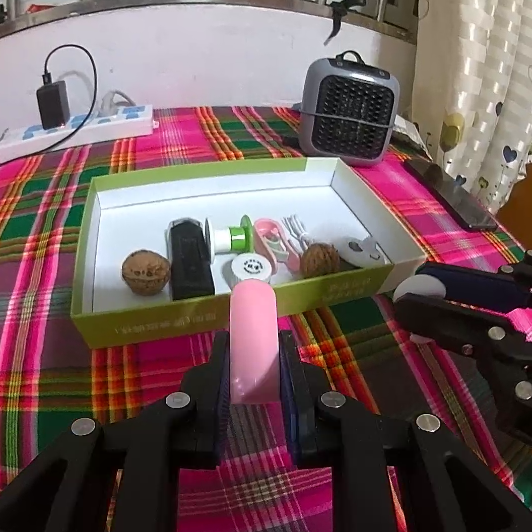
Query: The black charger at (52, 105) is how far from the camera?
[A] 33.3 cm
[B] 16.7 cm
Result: A
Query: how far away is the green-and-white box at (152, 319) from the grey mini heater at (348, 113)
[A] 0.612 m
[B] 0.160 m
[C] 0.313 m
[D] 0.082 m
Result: C
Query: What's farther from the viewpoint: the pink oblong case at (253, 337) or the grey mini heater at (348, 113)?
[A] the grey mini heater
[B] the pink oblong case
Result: A
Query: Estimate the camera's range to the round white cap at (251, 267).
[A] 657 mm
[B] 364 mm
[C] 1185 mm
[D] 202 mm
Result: D
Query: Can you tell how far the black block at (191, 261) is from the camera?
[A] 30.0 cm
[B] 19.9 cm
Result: B
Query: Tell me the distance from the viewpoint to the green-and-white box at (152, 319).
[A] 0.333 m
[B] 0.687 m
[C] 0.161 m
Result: C
